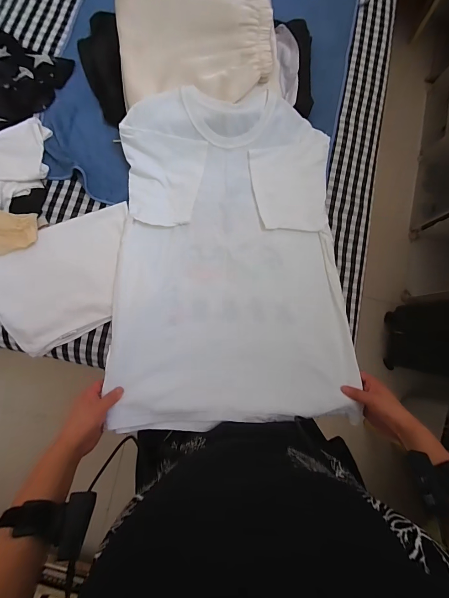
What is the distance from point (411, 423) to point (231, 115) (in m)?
0.646

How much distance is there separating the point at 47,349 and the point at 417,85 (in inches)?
85.80

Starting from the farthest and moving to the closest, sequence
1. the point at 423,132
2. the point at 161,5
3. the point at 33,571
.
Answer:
1. the point at 423,132
2. the point at 161,5
3. the point at 33,571

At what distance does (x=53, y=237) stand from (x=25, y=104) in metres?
0.329

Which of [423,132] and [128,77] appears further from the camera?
[423,132]

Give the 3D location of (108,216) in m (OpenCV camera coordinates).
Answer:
(-0.244, -0.178, 0.599)

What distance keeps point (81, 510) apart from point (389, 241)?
1628mm

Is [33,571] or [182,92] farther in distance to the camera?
[182,92]

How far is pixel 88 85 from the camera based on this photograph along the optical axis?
2.088ft

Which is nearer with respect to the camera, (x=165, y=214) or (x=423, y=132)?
(x=165, y=214)

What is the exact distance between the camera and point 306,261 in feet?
1.904

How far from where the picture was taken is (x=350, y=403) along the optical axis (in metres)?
0.523

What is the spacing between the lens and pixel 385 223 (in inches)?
59.97

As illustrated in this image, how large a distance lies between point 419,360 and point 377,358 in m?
0.159

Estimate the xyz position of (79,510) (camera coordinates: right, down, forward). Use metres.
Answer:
(-0.196, 0.283, 0.409)

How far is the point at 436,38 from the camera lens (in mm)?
1394

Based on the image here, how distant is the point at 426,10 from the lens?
4.580ft

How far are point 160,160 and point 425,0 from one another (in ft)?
6.267

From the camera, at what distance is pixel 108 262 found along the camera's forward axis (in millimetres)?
568

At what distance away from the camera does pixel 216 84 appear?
54.9cm

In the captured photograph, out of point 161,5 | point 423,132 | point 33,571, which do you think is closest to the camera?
point 33,571

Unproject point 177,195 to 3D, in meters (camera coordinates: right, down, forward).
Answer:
(-0.099, -0.221, 0.595)

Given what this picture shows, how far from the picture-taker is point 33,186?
0.592 metres
